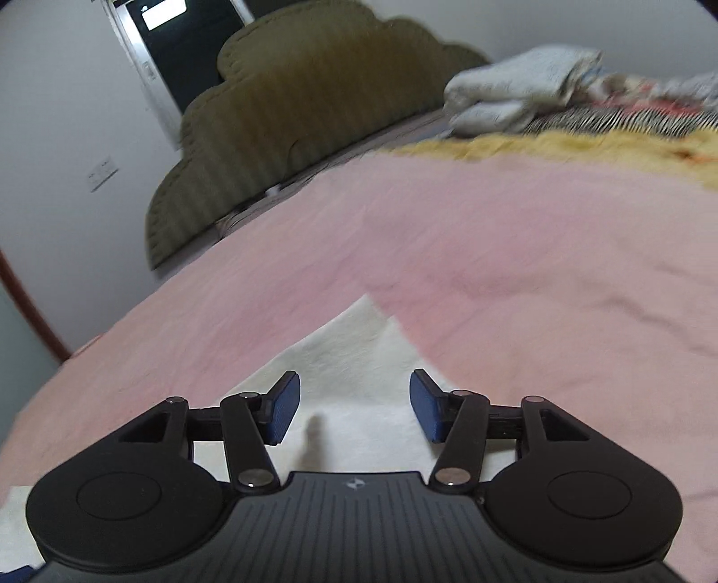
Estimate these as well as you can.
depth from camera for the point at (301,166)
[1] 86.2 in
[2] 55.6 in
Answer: 2
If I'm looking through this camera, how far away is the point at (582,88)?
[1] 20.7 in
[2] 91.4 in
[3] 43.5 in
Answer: 1
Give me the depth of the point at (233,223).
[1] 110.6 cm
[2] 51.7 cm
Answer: 1
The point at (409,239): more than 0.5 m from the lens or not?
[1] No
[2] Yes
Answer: 1
